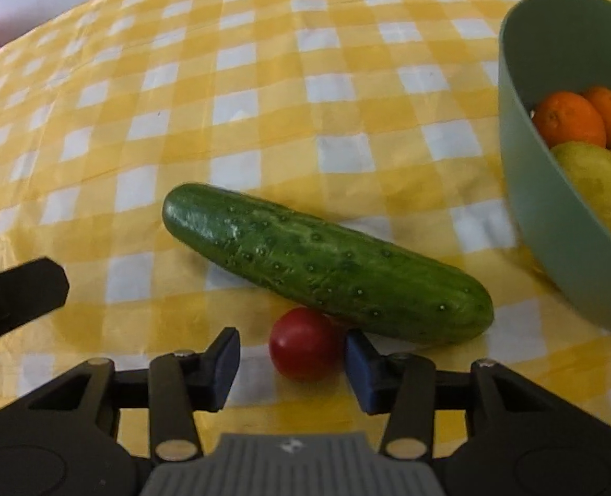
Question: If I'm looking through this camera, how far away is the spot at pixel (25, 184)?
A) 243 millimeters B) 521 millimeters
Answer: A

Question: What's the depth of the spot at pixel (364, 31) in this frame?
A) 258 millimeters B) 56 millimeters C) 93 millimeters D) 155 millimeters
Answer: A

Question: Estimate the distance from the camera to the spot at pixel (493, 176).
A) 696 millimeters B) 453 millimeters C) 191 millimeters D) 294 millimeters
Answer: C

